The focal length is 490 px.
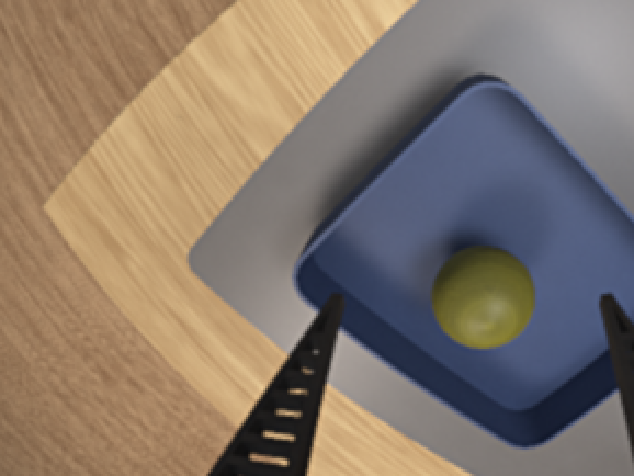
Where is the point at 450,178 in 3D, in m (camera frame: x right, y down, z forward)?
(0.086, -0.038, 0.306)

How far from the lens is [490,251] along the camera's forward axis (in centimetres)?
28.5

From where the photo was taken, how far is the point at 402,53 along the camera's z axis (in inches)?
11.18

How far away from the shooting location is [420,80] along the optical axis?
0.29m

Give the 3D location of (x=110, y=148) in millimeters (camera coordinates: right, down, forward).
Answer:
(-163, -61, 360)

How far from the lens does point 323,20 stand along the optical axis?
0.943 ft

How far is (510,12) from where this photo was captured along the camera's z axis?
258 millimetres

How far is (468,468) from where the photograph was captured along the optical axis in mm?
420

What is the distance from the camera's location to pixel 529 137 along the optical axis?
28.3 cm

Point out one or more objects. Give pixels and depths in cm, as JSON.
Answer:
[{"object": "tray", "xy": [516, 209], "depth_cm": 30.5}, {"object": "ball", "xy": [483, 297], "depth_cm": 26.8}]

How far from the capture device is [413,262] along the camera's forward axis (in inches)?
13.23
